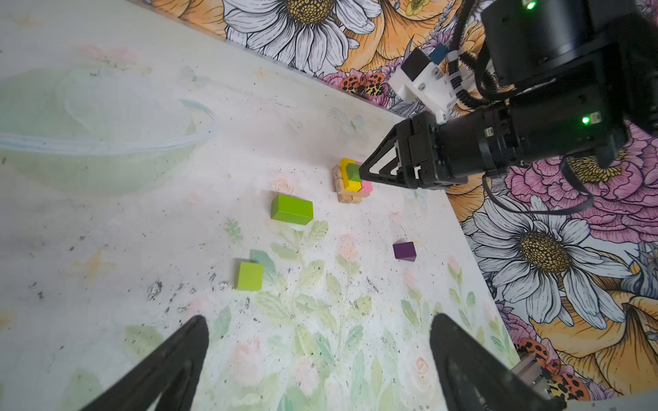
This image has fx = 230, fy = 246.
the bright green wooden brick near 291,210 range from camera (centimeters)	35.2
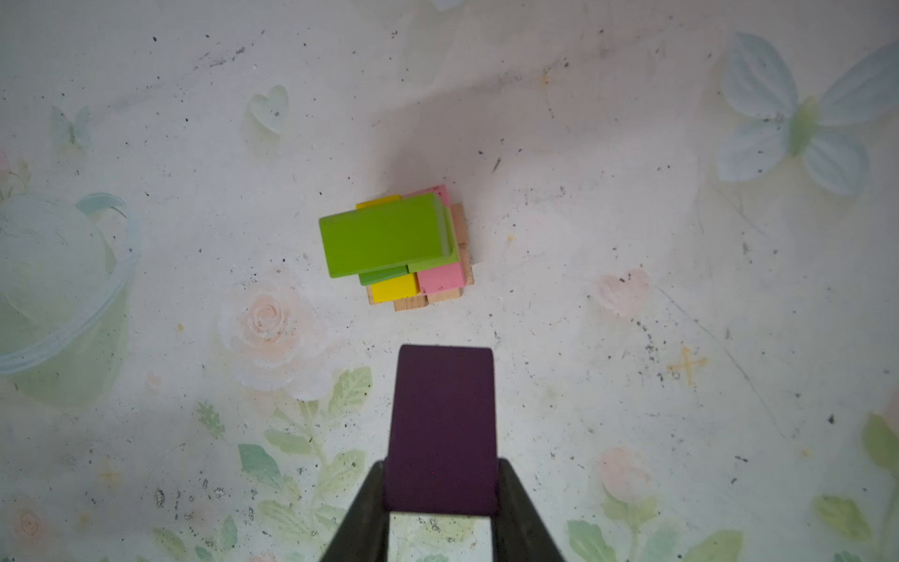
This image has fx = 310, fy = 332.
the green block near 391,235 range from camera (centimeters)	15.3
